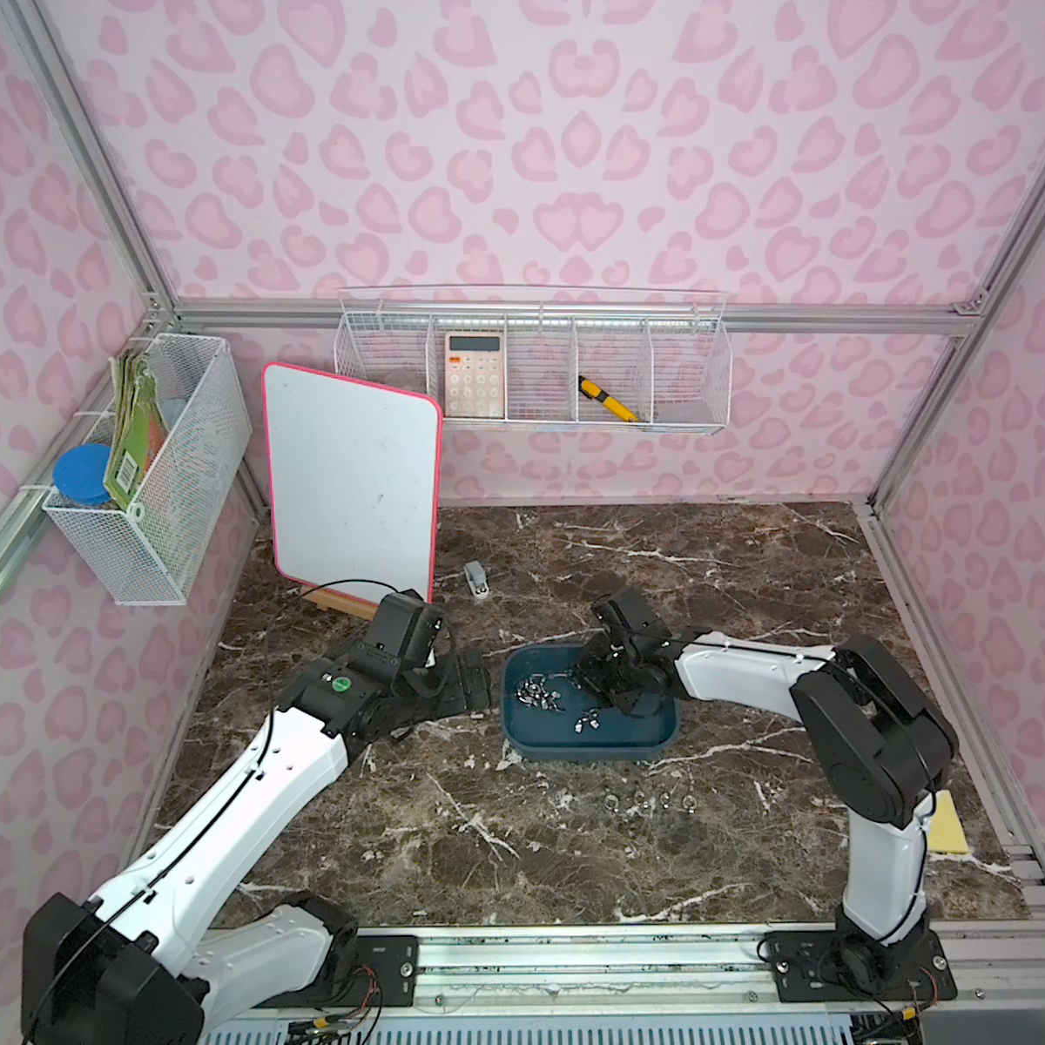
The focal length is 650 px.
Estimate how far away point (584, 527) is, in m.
1.200
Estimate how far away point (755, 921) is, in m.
0.786
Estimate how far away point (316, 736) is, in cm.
50.9
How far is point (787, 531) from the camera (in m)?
1.190
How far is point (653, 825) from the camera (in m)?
0.857
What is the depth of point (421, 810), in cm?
87.0
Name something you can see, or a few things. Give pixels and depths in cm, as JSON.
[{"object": "teal plastic storage box", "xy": [549, 711], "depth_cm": 95.8}, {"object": "white pink calculator", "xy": [475, 361], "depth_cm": 96.3}, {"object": "pile of silver wing nuts", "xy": [533, 691], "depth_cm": 97.0}]
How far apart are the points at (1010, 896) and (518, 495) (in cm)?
93.9
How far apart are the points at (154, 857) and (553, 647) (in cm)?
65.6
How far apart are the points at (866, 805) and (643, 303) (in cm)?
74.1
